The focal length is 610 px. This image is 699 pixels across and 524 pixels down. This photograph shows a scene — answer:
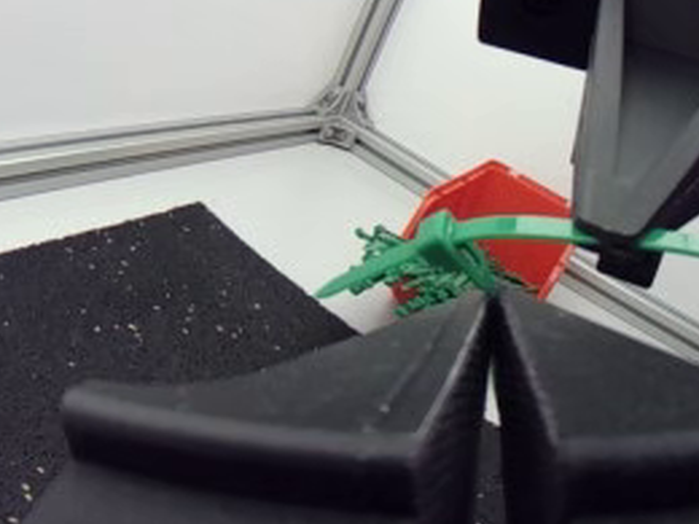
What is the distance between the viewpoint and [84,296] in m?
0.44

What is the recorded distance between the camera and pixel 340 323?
0.54 m

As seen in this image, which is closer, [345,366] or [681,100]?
[345,366]

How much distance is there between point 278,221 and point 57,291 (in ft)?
0.94

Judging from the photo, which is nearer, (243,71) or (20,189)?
(20,189)

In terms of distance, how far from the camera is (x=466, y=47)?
807mm

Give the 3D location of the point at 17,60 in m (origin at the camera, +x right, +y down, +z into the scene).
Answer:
(-0.315, -0.161, 0.481)

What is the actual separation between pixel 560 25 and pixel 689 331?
68.5 cm

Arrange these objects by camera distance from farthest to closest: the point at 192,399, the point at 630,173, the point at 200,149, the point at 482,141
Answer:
1. the point at 482,141
2. the point at 200,149
3. the point at 630,173
4. the point at 192,399

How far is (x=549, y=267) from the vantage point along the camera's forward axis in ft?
2.28

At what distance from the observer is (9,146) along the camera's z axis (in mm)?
506

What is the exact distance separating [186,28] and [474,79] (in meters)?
0.41

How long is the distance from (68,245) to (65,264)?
0.02 meters

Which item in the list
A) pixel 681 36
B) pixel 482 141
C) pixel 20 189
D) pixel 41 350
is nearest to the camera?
pixel 681 36

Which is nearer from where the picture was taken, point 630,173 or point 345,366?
point 345,366

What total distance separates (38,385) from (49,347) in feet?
0.12

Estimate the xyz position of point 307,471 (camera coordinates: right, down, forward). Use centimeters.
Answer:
(-0.4, 1.6, 4.4)

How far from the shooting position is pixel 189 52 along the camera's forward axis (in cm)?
64.7

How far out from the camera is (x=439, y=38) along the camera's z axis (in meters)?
0.83

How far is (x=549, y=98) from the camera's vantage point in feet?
2.50

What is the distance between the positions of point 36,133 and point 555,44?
1.743 feet

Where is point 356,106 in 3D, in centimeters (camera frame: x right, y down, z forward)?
(0.7, -23.3, 90.0)

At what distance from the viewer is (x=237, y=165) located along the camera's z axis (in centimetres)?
74.2
